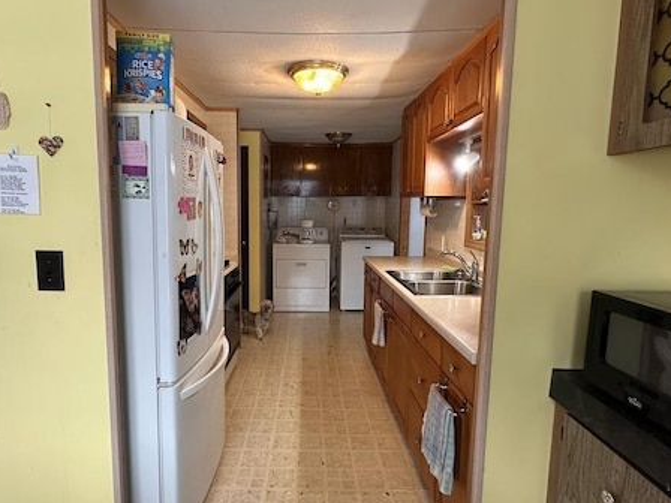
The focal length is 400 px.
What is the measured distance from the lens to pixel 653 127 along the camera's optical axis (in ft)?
3.54

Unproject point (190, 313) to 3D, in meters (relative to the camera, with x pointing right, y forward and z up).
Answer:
(-0.55, 1.44, -0.23)

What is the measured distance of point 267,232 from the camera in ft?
17.0

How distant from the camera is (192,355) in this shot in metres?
1.48

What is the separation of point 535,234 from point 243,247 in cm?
336

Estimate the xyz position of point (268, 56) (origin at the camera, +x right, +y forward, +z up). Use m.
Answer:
(-0.38, 2.16, 1.08)

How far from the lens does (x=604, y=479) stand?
1.06 metres

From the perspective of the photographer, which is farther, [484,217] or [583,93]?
[484,217]

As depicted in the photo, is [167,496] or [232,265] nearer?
[167,496]

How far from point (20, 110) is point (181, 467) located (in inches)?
52.1

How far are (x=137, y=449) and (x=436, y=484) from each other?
1217 millimetres

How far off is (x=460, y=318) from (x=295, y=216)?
13.4ft

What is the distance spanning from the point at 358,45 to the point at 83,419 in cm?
203

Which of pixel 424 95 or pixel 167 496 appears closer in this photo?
pixel 167 496

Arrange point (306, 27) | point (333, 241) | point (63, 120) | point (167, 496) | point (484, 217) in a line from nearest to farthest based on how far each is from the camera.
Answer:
point (63, 120), point (167, 496), point (306, 27), point (484, 217), point (333, 241)

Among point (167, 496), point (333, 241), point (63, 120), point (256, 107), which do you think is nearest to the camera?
point (63, 120)

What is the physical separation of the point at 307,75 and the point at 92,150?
1.43m

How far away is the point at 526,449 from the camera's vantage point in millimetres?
1323

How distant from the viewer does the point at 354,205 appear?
5.70m

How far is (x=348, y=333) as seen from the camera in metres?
4.16

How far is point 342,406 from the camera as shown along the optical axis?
2641 mm

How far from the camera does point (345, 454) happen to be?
2.15m

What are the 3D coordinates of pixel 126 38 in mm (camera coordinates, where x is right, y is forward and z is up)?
(-725, 1311, 735)
